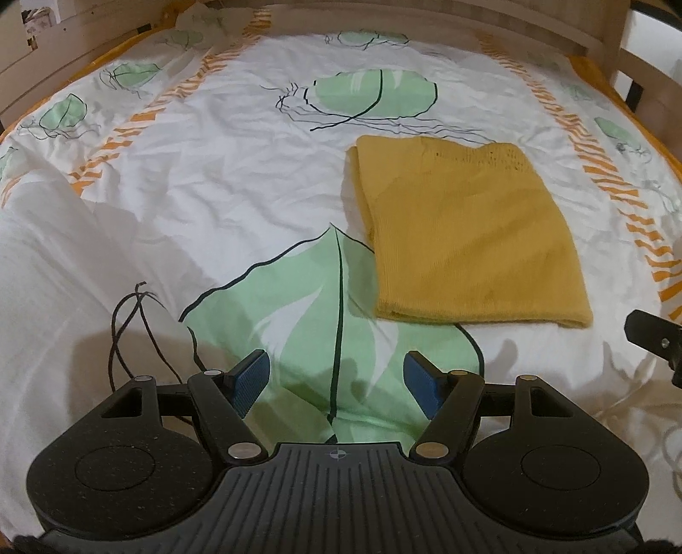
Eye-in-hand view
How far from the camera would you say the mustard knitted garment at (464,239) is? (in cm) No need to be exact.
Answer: around 23 cm
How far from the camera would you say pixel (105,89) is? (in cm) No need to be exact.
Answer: around 48 cm
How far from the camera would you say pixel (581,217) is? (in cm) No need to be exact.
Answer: around 29 cm
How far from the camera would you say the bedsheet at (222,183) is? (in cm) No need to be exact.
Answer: around 31 cm
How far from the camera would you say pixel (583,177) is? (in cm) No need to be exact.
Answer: around 35 cm
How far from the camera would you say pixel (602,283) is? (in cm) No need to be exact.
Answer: around 23 cm
